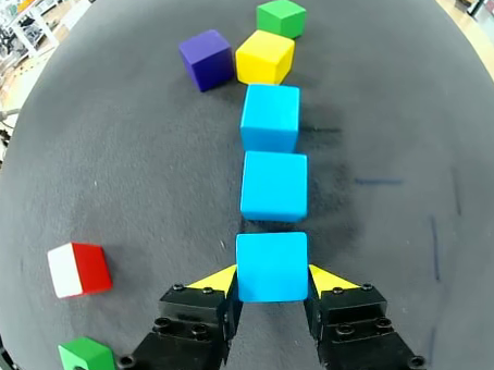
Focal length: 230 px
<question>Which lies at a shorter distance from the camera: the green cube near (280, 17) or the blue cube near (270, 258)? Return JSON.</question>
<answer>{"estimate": "blue cube"}</answer>
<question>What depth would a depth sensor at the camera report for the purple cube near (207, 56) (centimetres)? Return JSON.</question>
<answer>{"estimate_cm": 12.7}</answer>
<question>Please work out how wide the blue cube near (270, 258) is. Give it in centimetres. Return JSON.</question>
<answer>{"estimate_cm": 2.9}</answer>
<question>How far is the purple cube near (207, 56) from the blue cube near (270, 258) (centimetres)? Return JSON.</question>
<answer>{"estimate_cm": 12.7}</answer>
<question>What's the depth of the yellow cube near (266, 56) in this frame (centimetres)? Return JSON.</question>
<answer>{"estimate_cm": 12.8}</answer>
